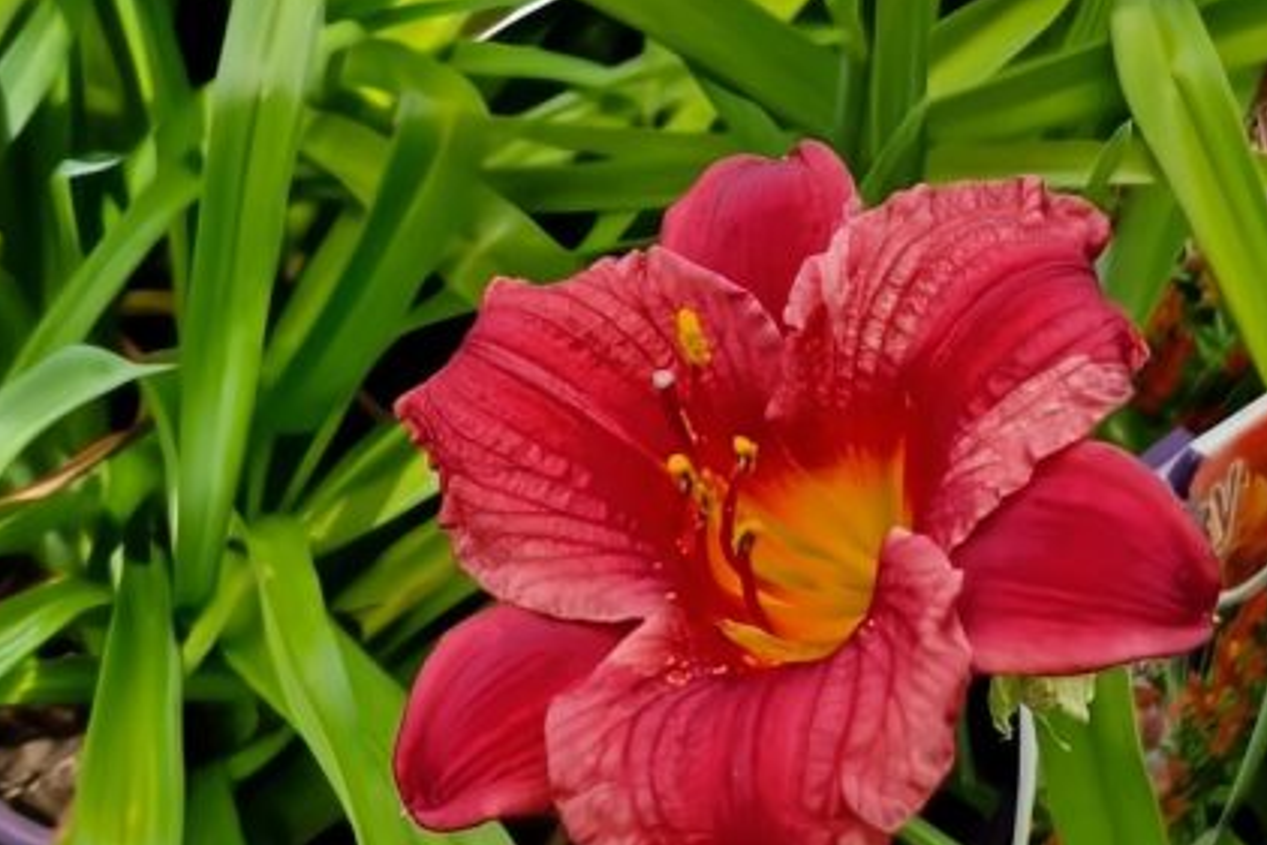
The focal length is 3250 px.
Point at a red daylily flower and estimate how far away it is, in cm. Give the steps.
Position in the image: (780, 524)
Edge pixels: (419, 819), (1105, 236)
Size in pixels = sqrt((1105 - 419)^2 + (819 - 236)^2) = 900 px
Physical size: about 12.3 cm
Depth = focal length * physical size / size in pixels = 3250 * 12.3 / 900 = 44.4 cm
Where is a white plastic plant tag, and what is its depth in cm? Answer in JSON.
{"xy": [1205, 684], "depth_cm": 52.4}
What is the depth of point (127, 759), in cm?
51.4
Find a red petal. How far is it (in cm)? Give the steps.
Position in the image: (762, 753)
Edge pixels: (573, 834), (967, 663)
Size in pixels = sqrt((967 - 573)^2 + (834 - 663)^2) = 430 px
Physical size: about 5.5 cm
Depth = focal length * physical size / size in pixels = 3250 * 5.5 / 430 = 41.6 cm
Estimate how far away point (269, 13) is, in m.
0.55
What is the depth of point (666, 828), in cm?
41.2
